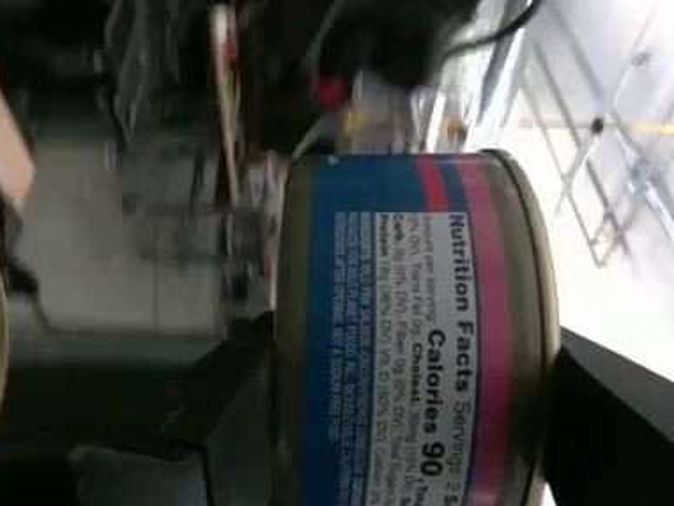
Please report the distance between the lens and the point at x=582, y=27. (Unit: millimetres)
3101
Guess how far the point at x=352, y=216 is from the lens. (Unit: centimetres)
9.3
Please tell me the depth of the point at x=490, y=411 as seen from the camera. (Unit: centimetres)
8.4
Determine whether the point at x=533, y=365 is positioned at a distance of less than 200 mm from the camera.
Yes.
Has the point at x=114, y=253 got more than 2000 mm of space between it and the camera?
Yes.
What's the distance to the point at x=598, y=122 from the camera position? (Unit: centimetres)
293.9
